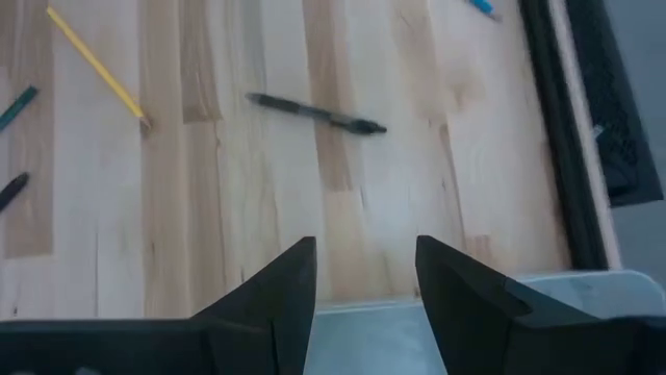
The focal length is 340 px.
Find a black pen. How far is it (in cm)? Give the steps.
Location: (315, 115)
Opposite edges: (248, 98), (385, 133)
Size in pixels = √((385 − 248)² + (133 − 98)²) = 141 px
Actual size ≈ 14.2 cm
Depth = focal length × actual size / size in pixels = 340 × 14.2 / 141 = 34.2 cm
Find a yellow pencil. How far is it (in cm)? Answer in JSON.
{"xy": [98, 68], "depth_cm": 34.4}
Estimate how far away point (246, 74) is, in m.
0.345
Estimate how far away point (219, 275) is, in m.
0.316
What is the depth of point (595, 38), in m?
0.635
